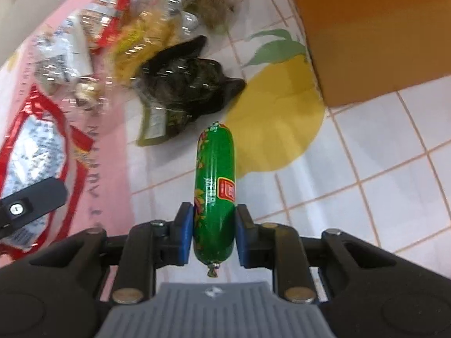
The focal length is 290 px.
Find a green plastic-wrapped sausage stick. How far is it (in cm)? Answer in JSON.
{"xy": [213, 232], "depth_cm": 13.0}
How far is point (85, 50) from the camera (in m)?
0.327
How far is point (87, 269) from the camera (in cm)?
6.7
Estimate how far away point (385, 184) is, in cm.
16.1
